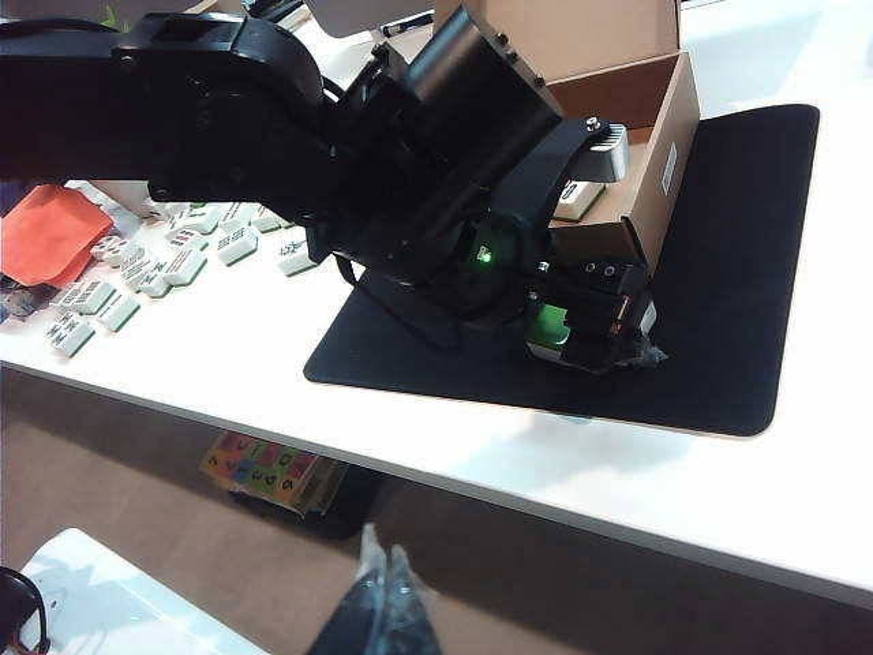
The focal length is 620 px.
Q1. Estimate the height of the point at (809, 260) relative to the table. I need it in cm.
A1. 0 centimeters.

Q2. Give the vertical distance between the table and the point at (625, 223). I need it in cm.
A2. 6 centimeters.

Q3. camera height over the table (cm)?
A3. 32 centimeters.

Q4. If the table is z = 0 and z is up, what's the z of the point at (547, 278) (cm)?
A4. 10 centimeters.

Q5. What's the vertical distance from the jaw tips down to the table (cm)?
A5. 24 centimeters.

